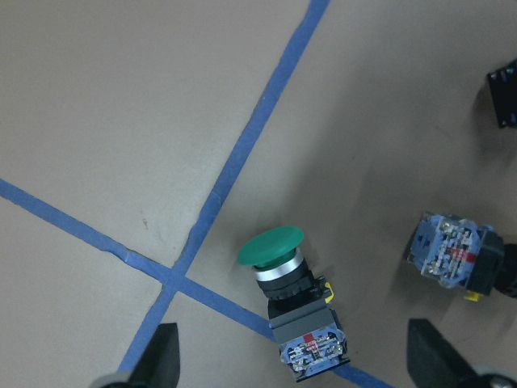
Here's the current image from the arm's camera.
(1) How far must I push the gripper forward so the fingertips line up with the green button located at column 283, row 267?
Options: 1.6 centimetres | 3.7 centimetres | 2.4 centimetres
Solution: 3.7 centimetres
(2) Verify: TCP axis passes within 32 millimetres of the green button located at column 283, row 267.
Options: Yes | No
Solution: Yes
